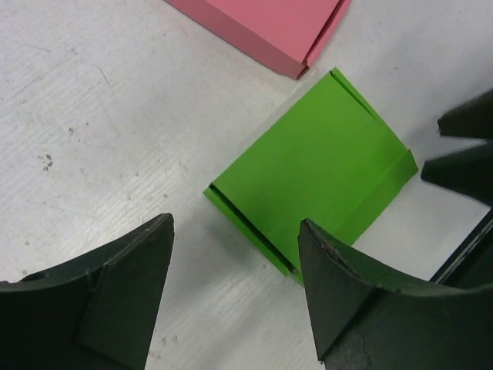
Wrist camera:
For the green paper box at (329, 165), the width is 130 mm.
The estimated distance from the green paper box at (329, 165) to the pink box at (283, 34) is 99 mm.
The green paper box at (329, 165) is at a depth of 213 mm.
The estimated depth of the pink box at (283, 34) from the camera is 215 mm.
